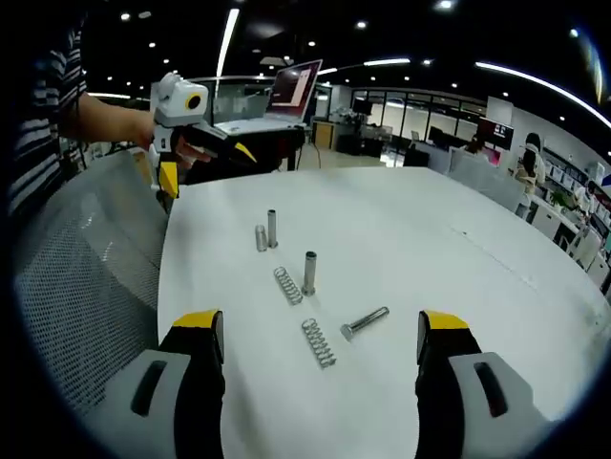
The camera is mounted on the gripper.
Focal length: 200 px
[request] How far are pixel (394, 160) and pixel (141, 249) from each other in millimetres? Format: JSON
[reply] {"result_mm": 5010}
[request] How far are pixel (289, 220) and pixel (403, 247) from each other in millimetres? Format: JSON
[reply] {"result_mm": 215}
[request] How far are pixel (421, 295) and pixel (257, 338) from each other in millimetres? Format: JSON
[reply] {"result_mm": 212}
